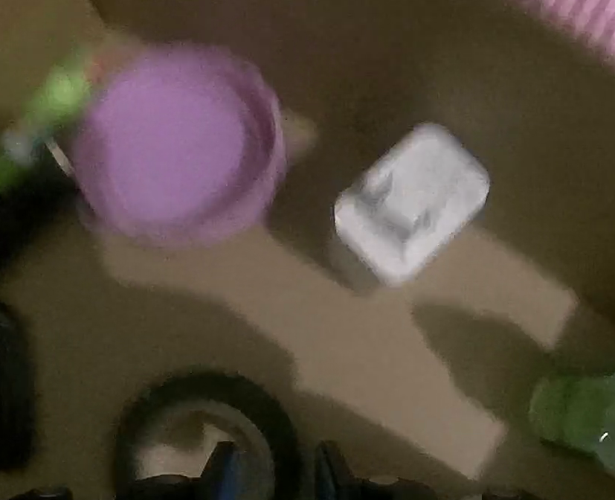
camera-to-point at column 220, row 409 distance ... 17.1 cm
real distance the point at column 553, row 364 to the point at column 422, row 368 ... 5.3 cm
the point at column 1, row 335 camera distance ... 17.8 cm
the point at column 220, row 409 / the point at column 341, row 414 distance ... 4.3 cm
